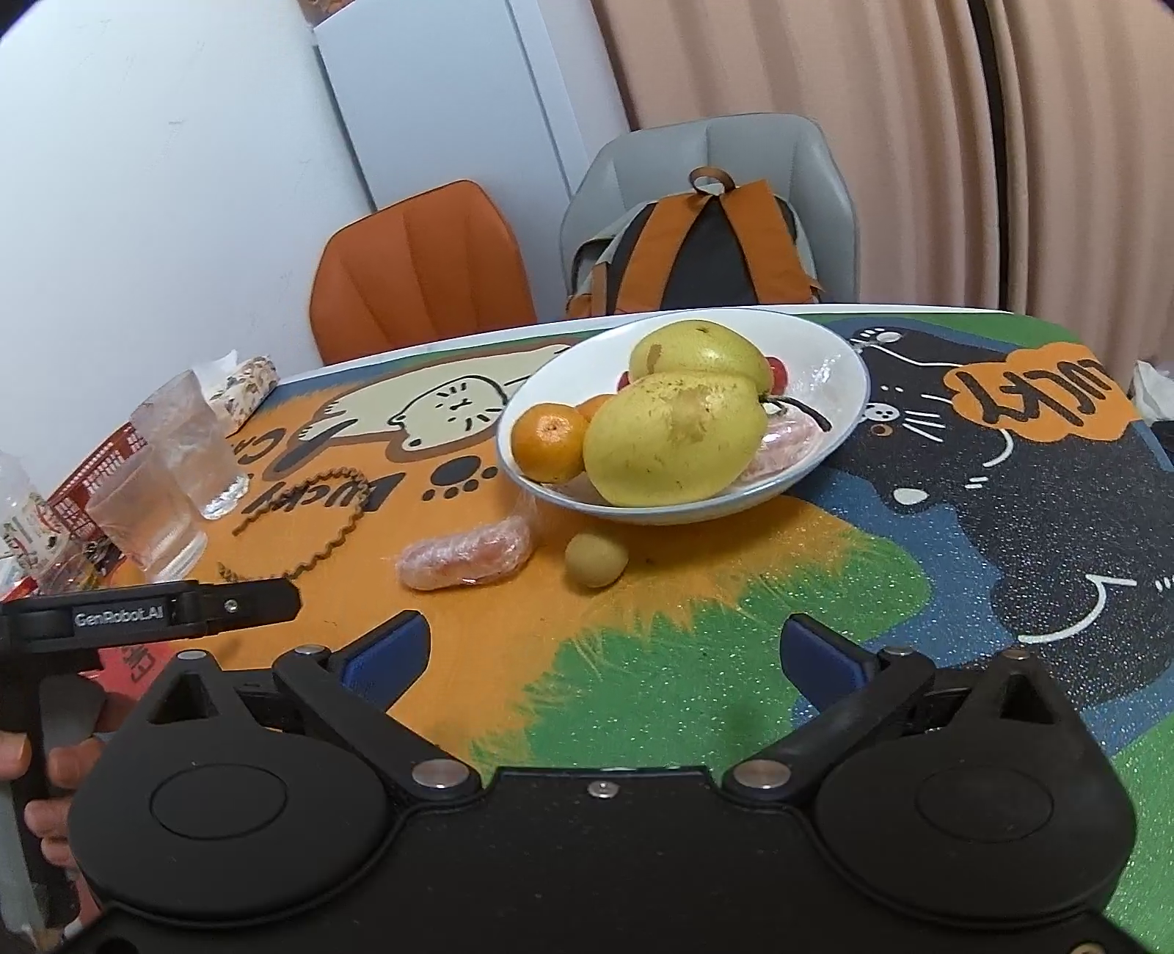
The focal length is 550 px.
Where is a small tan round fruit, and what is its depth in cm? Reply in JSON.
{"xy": [596, 561], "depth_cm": 23.6}
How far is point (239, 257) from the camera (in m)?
0.825
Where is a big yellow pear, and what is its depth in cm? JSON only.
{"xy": [679, 435], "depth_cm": 21.1}
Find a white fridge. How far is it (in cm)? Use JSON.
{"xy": [499, 94], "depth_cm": 88.0}
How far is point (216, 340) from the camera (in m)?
0.804
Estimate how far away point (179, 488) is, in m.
0.367
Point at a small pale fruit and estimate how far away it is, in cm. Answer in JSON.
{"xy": [698, 346], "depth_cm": 27.5}
